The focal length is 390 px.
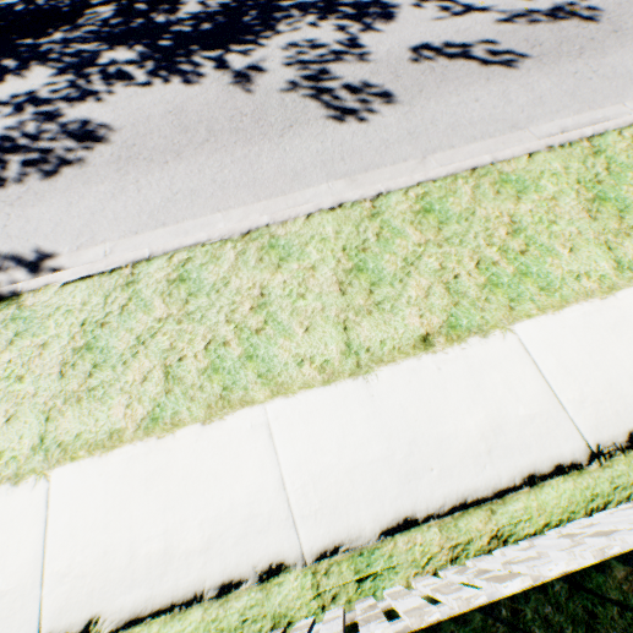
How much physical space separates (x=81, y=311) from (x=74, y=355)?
490 millimetres

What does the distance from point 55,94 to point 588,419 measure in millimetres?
8215

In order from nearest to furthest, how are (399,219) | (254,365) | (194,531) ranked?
(194,531) < (254,365) < (399,219)

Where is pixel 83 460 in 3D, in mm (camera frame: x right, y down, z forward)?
(-1864, 1154, 3093)

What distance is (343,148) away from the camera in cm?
503

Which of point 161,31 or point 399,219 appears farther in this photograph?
point 161,31

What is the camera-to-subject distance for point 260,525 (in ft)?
9.14

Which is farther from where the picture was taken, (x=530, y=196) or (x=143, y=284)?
(x=530, y=196)

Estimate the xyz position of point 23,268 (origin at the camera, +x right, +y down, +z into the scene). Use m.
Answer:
(-3.30, -0.54, 4.33)

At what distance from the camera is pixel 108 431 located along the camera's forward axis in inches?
126

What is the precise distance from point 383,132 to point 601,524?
184 inches

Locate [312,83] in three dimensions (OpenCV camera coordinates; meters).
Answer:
(-0.06, -3.47, 5.83)

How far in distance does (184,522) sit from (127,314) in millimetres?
2001

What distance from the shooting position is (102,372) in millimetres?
3477

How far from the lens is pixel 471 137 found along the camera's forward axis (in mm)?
4973

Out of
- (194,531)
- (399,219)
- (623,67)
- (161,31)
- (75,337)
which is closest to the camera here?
(194,531)

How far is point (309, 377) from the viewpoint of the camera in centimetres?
333

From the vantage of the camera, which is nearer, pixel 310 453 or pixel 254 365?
pixel 310 453

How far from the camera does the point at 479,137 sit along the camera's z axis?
4.96 meters

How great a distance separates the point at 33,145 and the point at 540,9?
819 cm

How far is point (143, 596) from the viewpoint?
8.56 ft

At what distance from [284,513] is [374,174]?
12.5 ft

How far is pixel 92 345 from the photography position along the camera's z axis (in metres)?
3.63
